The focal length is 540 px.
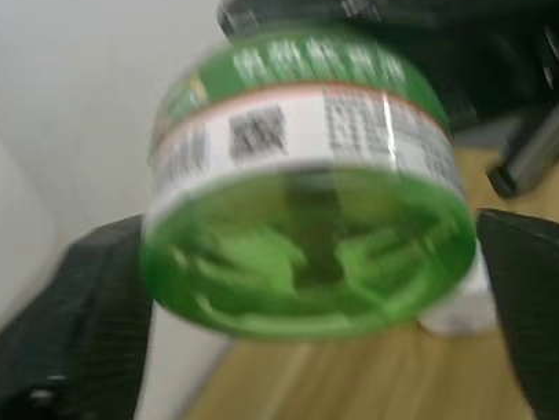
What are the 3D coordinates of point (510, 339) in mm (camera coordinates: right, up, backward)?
(35, -20, -84)

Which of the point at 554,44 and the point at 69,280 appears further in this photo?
the point at 554,44

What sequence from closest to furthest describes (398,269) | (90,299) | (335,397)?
1. (90,299)
2. (398,269)
3. (335,397)

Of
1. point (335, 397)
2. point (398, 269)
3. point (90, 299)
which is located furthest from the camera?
point (335, 397)

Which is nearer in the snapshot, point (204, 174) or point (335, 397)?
point (204, 174)

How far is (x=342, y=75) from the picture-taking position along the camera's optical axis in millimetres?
75

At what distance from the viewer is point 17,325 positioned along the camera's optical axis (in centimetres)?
6.5

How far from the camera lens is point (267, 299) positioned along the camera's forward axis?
0.097 m

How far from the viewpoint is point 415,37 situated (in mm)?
85

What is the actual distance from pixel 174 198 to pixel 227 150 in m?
0.011

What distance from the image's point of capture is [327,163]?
71 mm

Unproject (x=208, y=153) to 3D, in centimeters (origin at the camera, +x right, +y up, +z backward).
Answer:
(-1.0, 0.8, -7.6)

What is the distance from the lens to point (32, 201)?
17.1cm

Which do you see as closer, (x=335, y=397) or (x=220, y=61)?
(x=220, y=61)

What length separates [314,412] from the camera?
323 millimetres

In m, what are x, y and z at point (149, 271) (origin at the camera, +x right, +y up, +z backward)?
(-0.019, -0.009, -0.082)

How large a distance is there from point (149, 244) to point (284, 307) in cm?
3.1

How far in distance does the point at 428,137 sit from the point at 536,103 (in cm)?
4.4

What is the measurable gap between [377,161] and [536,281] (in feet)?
0.094

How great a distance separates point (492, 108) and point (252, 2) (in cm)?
5.4

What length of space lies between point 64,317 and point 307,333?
4.9 cm

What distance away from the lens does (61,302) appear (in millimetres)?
67

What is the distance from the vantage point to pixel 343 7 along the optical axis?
78 millimetres
